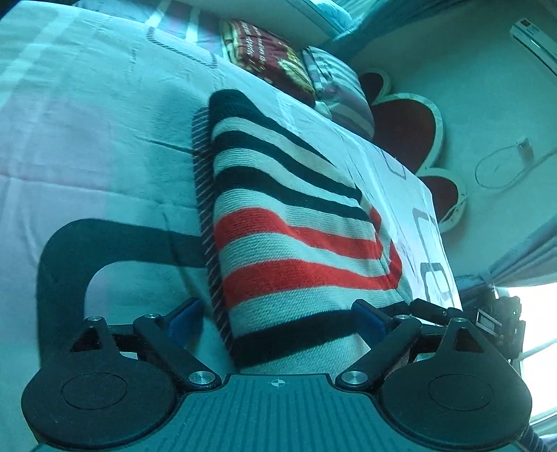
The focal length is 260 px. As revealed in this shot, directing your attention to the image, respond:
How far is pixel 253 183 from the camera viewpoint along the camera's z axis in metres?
0.16

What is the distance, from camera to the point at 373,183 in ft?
1.56

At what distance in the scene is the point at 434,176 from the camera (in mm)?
1340

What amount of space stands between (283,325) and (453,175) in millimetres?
1597

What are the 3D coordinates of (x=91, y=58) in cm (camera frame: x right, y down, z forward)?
(-16.6, -16.1, 14.0)

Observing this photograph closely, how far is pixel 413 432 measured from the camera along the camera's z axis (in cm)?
3.8

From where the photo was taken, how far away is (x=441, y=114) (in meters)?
1.32

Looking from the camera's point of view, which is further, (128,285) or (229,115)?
(229,115)

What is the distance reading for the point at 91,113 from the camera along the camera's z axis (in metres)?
0.13

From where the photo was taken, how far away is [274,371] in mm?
122

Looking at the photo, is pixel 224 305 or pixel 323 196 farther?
pixel 323 196

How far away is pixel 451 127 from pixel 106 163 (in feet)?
5.92

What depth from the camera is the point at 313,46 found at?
1501mm

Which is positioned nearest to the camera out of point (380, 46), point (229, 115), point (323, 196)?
point (229, 115)

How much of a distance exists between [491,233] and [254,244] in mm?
1551

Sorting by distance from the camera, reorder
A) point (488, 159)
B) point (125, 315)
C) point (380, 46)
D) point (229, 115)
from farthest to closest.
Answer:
point (380, 46)
point (488, 159)
point (229, 115)
point (125, 315)

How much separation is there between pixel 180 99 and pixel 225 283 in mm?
178

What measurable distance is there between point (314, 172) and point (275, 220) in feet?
0.28

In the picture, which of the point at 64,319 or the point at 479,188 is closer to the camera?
the point at 64,319

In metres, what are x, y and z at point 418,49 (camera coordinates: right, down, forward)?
(1.115, -1.530, 1.420)

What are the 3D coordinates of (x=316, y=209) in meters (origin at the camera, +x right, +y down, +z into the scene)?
(0.029, -0.024, 0.198)

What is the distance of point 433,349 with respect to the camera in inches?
3.17

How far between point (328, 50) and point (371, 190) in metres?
1.69
